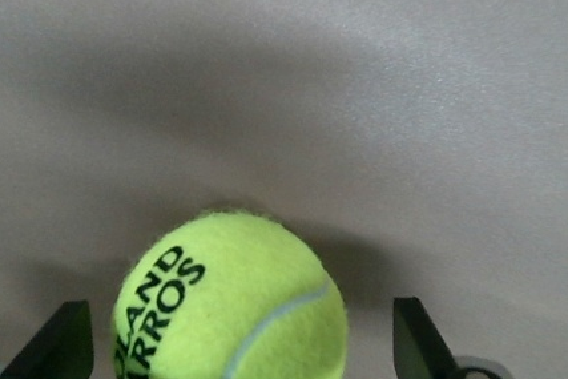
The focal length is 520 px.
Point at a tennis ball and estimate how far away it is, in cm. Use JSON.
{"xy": [230, 325], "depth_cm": 12.3}
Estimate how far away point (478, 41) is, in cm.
17.2
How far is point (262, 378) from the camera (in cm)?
12.3
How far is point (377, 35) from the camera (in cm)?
17.2
